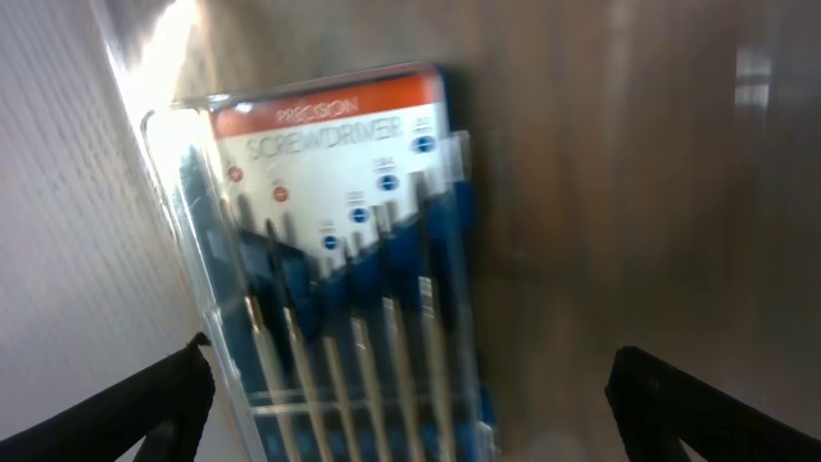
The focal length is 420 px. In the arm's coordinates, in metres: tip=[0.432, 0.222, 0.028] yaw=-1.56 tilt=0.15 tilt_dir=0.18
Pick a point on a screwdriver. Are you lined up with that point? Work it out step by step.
Screwdriver: at (295, 333)
Spot straight below the gripper: (408, 329)
Offset right in the image ≈ -0.033 m
Offset up in the image ≈ -0.003 m
Image right, in the arm's axes = (cos(yaw), sin(yaw)) = (cos(-1.56), sin(-1.56)) = (0.011, -1.000)
Image up, in the arm's axes = (-sin(yaw), cos(yaw)) = (1.000, 0.011)
Move = offset right * image right + offset up * image up = -0.033 * (0.011, -1.000) + (-0.003) * (1.000, 0.011) = (-0.003, 0.033) m
Target = tip + move = (0.432, 0.222) + (-0.003, 0.033) = (0.429, 0.255) m
Length of the move = sqrt((-0.003)^2 + 0.033^2) = 0.033 m
Lined up (within 0.02 m)? 0.033 >= 0.02, so no
